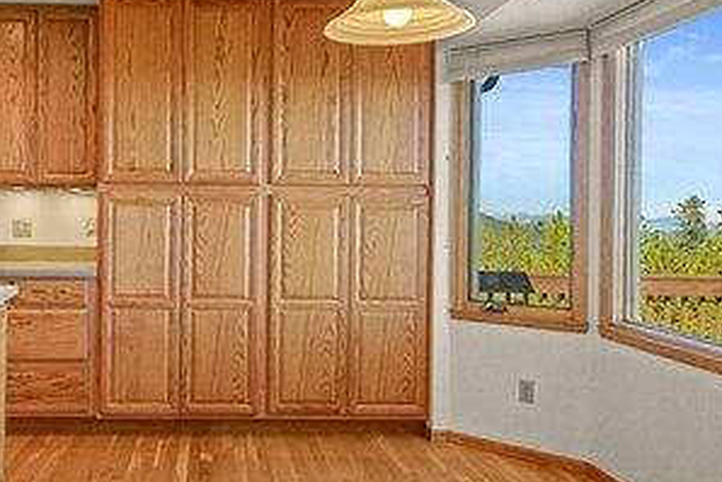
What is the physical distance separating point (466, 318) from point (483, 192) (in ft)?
2.30

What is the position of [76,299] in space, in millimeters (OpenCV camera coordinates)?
(-1611, 329, 4054)

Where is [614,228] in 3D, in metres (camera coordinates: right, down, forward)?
(1.14, -0.05, 3.77)

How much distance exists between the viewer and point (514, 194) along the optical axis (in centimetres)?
424

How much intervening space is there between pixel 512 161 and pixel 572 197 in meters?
0.41

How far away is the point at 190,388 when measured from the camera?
4135mm

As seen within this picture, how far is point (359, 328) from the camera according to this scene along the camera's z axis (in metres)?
4.30

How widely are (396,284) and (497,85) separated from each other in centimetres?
121

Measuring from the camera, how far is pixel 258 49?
4.20 metres

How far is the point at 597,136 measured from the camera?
3870 millimetres

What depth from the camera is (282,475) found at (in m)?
3.54

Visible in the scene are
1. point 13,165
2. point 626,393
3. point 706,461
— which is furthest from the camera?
point 13,165

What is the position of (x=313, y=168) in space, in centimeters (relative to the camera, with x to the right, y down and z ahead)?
(-28, -41, 426)

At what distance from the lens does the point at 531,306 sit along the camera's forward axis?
13.6ft

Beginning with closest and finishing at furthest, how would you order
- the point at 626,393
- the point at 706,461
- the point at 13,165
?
the point at 706,461 → the point at 626,393 → the point at 13,165

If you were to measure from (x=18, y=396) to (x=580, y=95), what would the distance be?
11.1 ft

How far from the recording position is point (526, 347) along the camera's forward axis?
13.3 feet

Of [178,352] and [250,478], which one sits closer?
[250,478]

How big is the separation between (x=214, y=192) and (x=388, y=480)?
5.83 feet

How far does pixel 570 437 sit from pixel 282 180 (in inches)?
77.5

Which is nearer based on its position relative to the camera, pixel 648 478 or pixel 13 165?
pixel 648 478

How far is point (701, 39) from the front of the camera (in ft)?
10.9
